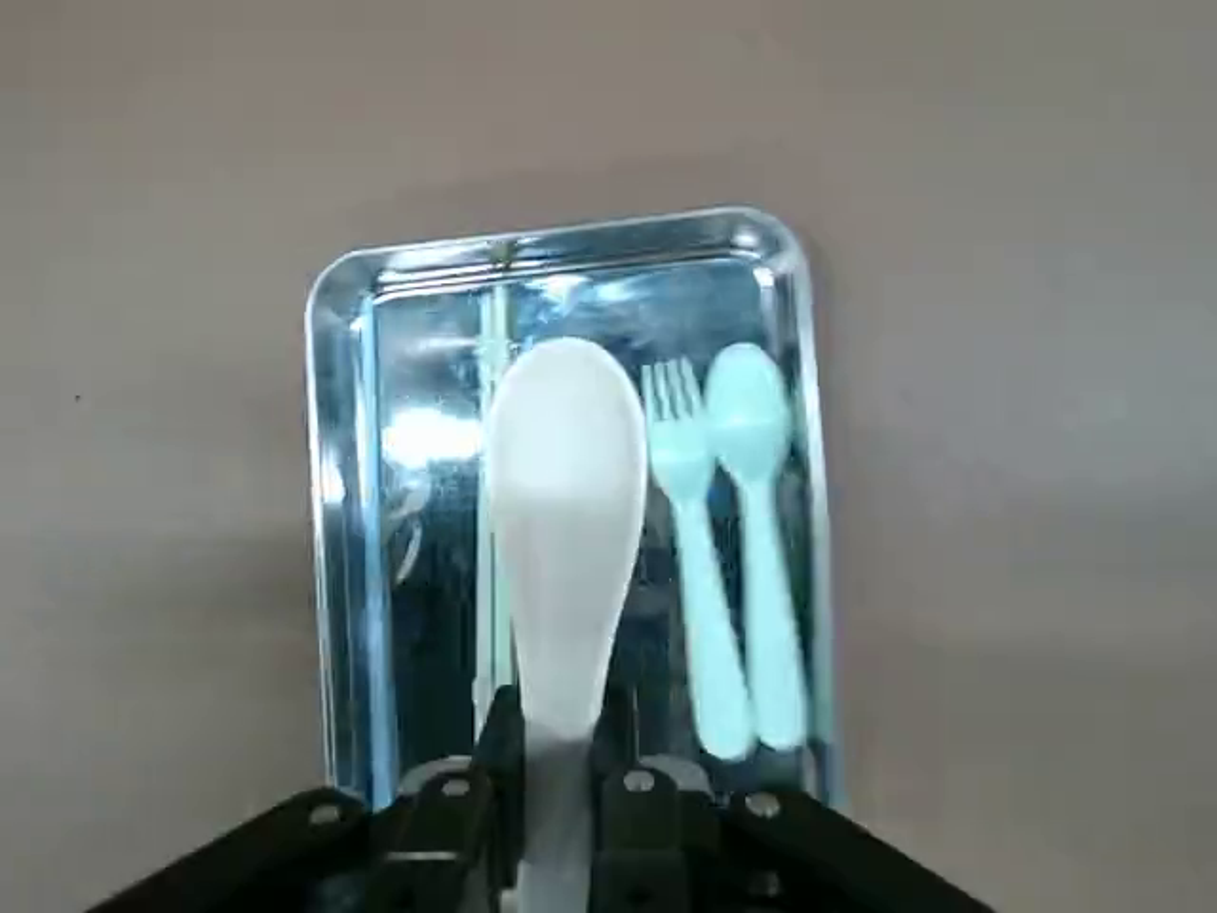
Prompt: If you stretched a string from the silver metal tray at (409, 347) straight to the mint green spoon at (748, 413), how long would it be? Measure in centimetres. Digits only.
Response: 14.9

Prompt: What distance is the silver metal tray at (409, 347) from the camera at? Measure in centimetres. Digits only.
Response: 32.1

